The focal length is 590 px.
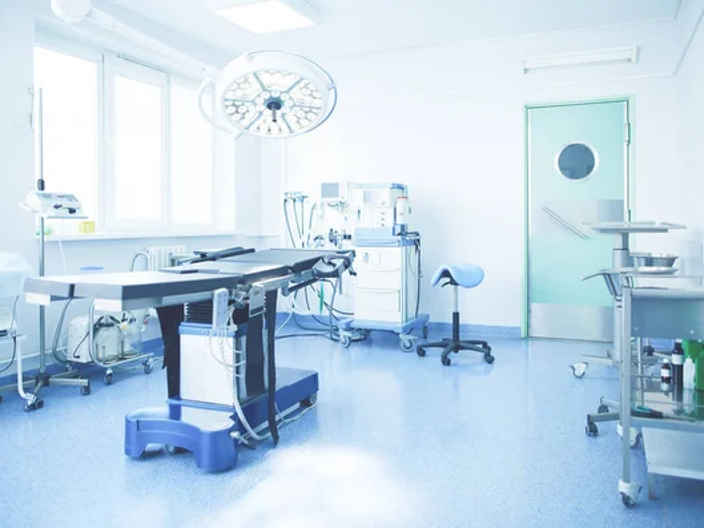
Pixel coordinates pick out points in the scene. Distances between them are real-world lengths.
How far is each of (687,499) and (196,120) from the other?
495 cm

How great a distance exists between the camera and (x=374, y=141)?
19.0ft

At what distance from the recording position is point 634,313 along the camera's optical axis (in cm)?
218

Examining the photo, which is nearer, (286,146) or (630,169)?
(630,169)

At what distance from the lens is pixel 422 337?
541 centimetres

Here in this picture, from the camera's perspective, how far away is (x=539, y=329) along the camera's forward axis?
5.36 m

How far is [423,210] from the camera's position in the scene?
564cm

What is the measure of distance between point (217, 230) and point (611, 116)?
366 cm

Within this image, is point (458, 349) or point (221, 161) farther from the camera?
point (221, 161)

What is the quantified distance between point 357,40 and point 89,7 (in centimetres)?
389

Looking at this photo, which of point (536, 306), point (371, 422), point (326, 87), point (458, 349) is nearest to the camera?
point (326, 87)

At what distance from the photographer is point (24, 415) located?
10.5ft

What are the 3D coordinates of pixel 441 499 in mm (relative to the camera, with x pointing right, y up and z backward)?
(334, -884, -2237)

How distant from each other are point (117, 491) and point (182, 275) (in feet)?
2.88

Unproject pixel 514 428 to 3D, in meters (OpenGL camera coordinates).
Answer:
(0.82, -0.83, -3.01)

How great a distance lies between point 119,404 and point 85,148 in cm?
212

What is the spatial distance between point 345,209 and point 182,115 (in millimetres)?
1818

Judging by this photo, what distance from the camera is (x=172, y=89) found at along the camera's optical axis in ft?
17.8

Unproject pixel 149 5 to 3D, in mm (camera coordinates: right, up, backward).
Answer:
(-1525, 1946, -4466)

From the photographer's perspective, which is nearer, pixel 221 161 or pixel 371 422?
pixel 371 422

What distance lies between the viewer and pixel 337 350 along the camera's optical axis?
4.93 meters

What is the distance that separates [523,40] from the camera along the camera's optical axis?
5206mm

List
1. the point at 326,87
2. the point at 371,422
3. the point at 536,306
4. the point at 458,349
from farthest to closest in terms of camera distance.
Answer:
1. the point at 536,306
2. the point at 458,349
3. the point at 371,422
4. the point at 326,87
